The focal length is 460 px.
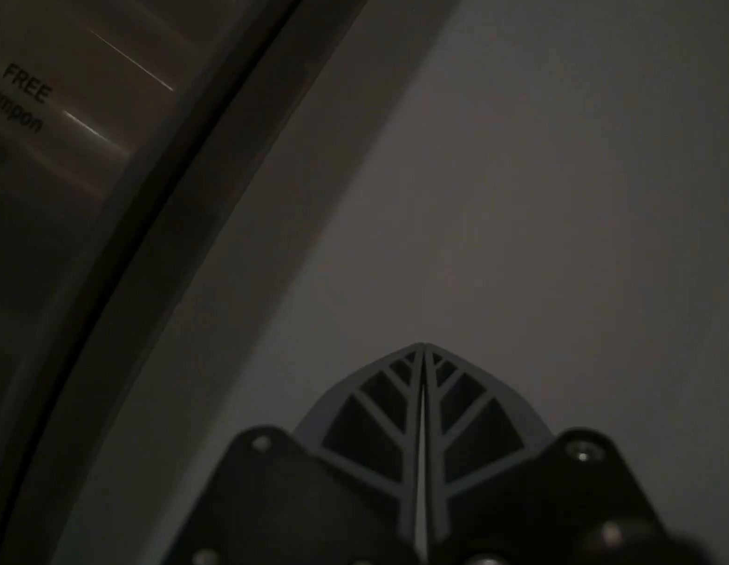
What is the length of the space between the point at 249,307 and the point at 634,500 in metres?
0.165

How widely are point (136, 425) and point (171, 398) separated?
0.74 inches

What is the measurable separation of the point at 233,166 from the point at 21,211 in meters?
0.078

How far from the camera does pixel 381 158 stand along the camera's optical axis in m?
0.203

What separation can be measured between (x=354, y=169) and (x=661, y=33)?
0.200m

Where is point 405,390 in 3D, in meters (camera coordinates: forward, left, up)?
(0.106, -0.009, -0.025)

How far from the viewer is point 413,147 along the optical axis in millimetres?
205

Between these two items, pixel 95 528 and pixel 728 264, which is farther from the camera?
pixel 728 264

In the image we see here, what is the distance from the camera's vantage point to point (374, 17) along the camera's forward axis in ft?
0.649

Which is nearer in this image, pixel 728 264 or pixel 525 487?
pixel 525 487

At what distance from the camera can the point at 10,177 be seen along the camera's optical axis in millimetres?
143

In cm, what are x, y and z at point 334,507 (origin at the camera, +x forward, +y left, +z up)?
(6.7, 0.5, -3.3)

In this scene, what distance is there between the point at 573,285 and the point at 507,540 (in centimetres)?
18.3

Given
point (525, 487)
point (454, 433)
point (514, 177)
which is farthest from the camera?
point (514, 177)

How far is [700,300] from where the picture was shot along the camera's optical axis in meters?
0.225

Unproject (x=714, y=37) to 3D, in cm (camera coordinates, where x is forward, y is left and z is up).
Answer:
(22.2, -21.4, 14.9)

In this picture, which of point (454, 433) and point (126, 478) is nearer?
point (454, 433)

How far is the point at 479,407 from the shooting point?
0.095 meters

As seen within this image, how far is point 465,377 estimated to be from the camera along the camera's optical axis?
0.107 m

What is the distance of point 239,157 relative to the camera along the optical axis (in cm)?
18.8

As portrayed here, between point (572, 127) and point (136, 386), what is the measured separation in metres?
0.237

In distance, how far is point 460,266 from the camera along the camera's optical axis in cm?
21.0

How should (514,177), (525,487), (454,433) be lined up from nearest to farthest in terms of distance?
(525,487)
(454,433)
(514,177)
